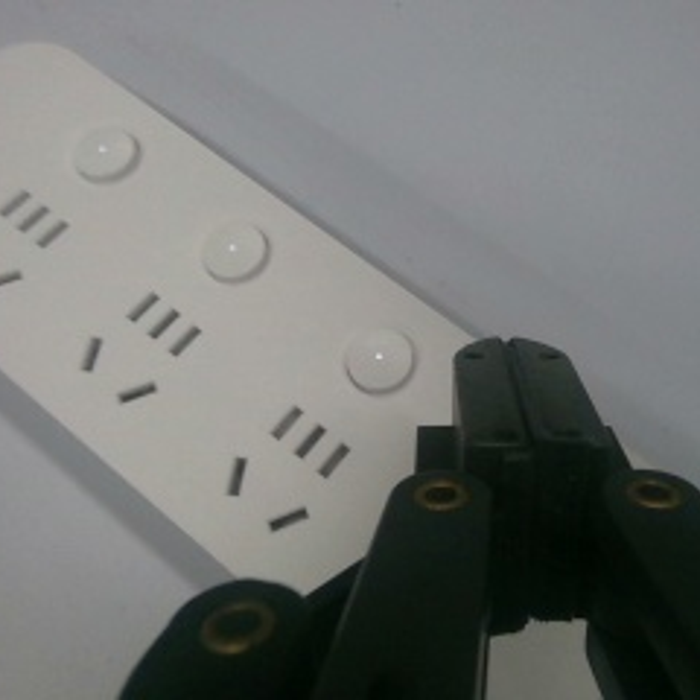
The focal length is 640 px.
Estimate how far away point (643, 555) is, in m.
0.060
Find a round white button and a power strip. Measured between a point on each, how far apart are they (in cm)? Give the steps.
Round white button: pixel (380, 360), depth ≈ 13.3 cm
Power strip: pixel (234, 357), depth ≈ 13.3 cm
Gap in the image plane ≈ 3.1 cm
Depth gap = 13.3 - 13.3 = 0.0 cm
Straight-line distance = √(gap in the image plane² + depth gap²) = √(3.1² + 0.0²) = 3.1 cm
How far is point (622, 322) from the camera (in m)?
0.174
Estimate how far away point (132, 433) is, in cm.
12.7
